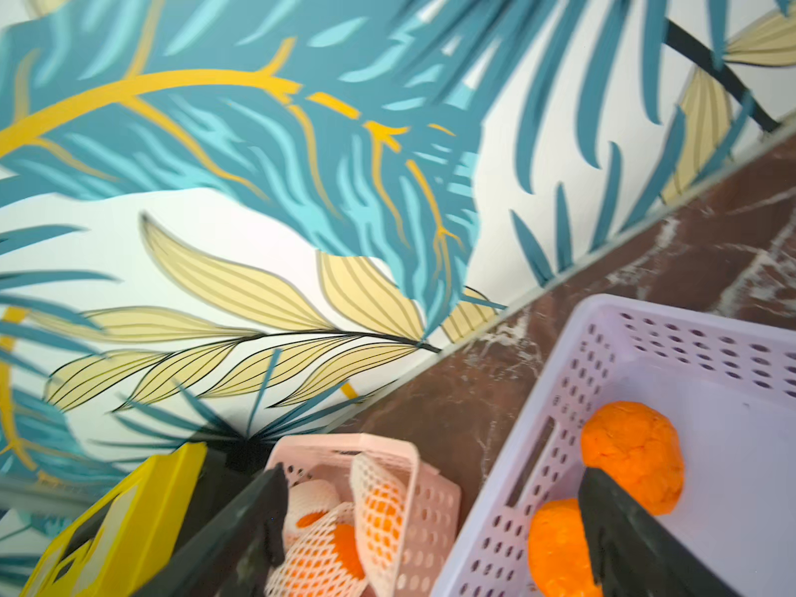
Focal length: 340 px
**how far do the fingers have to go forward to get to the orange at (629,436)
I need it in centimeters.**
9.3 centimeters.

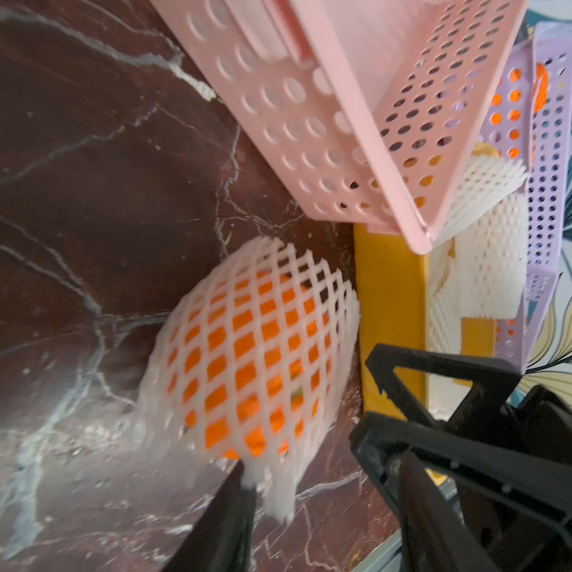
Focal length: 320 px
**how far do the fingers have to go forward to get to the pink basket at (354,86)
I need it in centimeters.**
5.0 centimeters.

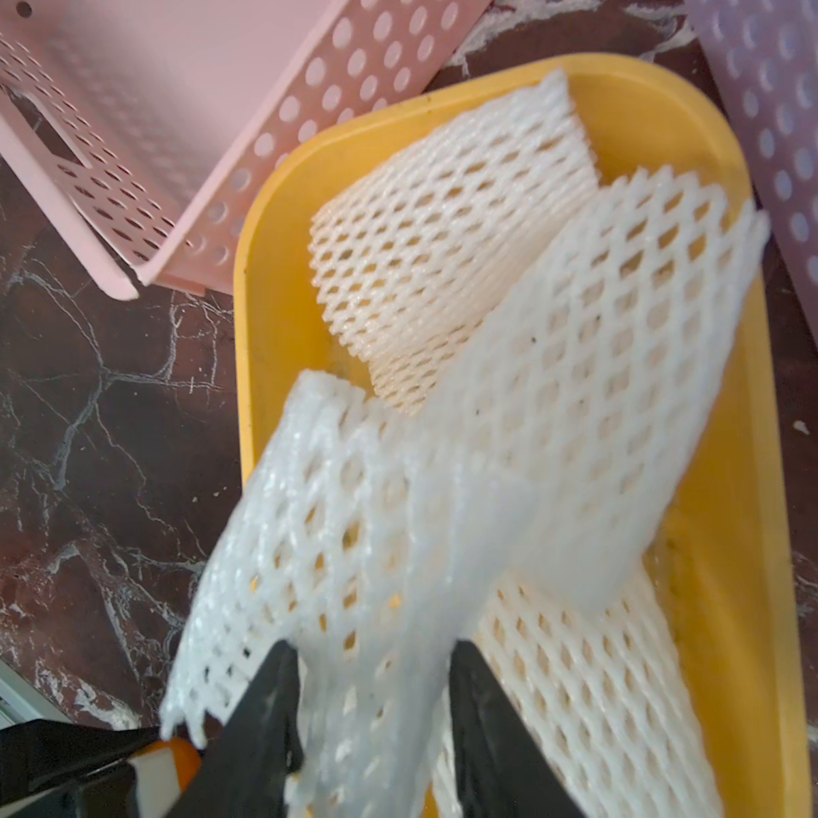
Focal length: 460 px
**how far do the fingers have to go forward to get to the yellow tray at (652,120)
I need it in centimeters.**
9.5 centimeters.

